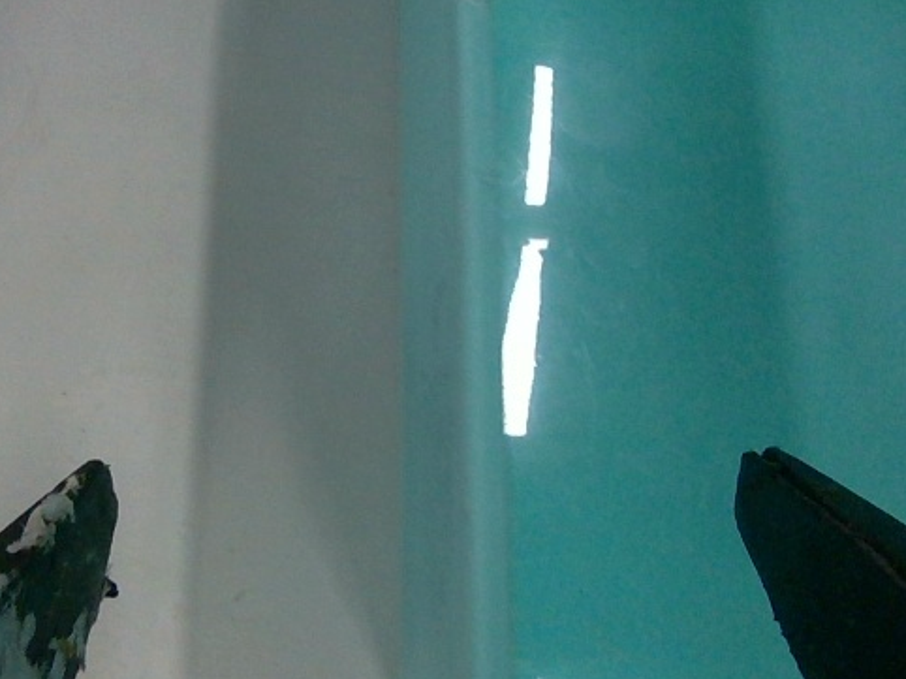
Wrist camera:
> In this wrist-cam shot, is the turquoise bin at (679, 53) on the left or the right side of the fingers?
Right
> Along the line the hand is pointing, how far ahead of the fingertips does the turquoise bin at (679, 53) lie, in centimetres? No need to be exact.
13 centimetres
